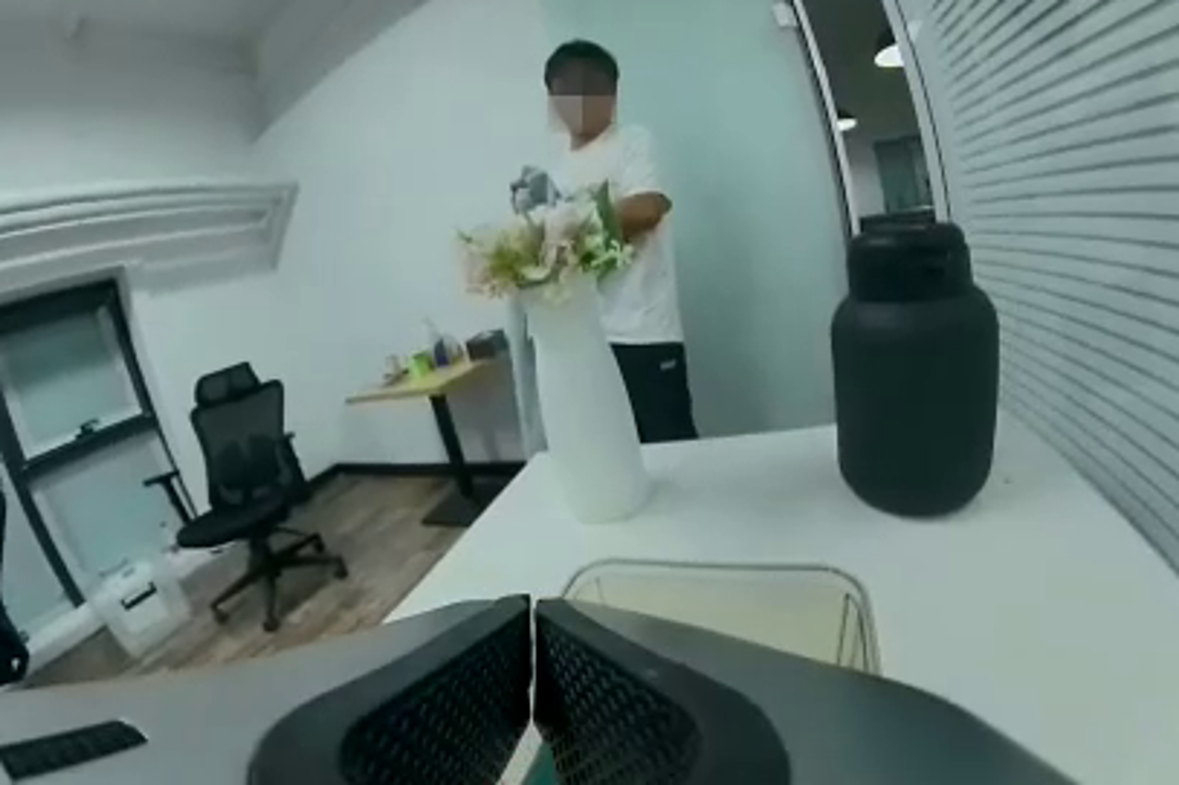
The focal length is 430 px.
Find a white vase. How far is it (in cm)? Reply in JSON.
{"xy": [583, 404], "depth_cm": 41.4}
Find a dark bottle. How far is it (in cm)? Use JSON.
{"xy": [913, 325], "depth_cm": 25.4}
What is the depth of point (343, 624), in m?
1.537
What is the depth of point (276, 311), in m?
2.951
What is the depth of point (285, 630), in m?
1.546
